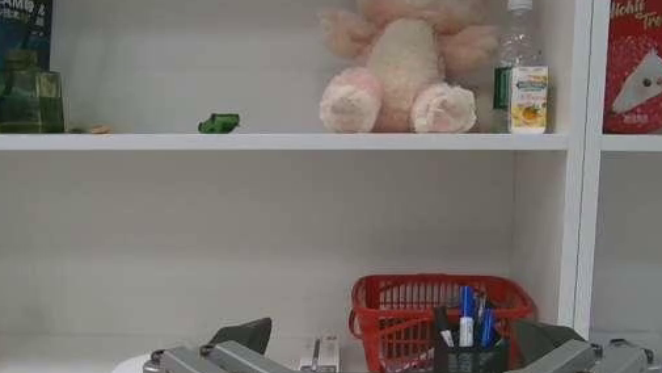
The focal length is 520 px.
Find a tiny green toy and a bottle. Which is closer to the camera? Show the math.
Tiny green toy: pixel (220, 122), depth ≈ 73.0 cm
Bottle: pixel (519, 97), depth ≈ 62.8 cm
Depths: 62.8 < 73.0
Closer to the camera: bottle
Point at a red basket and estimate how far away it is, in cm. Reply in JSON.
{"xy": [392, 317], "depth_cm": 69.1}
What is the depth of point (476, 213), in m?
0.852
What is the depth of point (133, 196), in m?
0.866
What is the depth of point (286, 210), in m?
0.861
